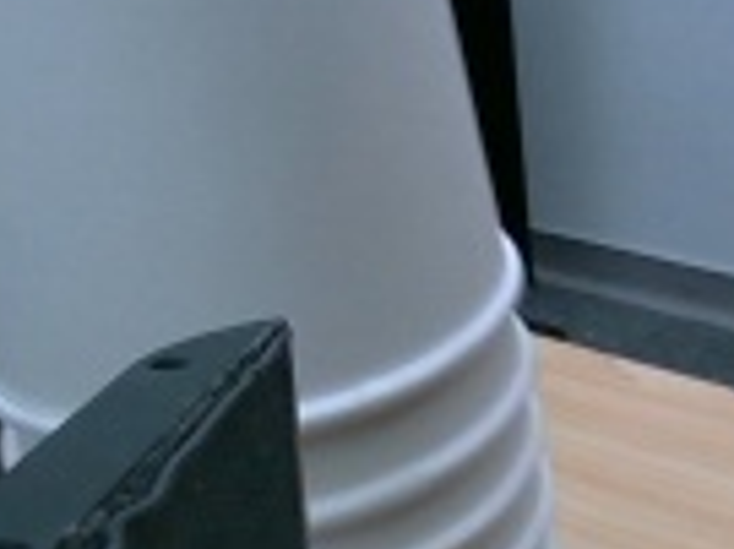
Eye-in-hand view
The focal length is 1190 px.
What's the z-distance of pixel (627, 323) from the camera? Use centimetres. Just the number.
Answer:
194.5
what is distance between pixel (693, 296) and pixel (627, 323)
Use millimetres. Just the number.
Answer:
123
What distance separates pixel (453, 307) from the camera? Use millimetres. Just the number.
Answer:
186
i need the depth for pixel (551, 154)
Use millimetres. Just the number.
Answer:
2056
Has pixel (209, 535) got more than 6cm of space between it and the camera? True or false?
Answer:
true
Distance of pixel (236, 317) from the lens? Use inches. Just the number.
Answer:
6.9
